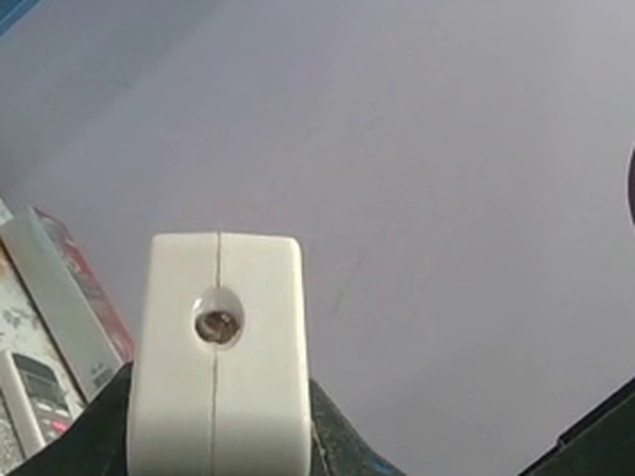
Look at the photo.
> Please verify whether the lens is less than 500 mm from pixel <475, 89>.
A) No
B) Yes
A) No
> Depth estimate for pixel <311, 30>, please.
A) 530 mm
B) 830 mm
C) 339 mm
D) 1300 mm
B) 830 mm
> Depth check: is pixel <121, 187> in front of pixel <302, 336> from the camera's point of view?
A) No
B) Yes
A) No
